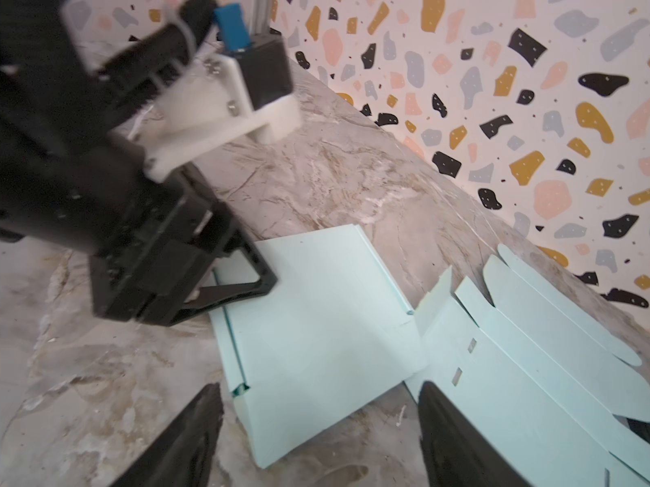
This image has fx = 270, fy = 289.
### How far does pixel (342,199) lie from the point of view of this shot (metres)? Format: JSON
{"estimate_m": 0.373}

### How far into the scene is pixel (237,91), counting from the camera (metres)? Format: JSON
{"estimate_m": 0.138}

### Please tell me the depth of pixel (583,349) as seen from the camera. Answer in metres. Format: JSON
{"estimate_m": 0.341}

### Could you check which is nearer to the camera, pixel (596,175) or pixel (195,116)? Format: JSON
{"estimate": "pixel (195,116)"}

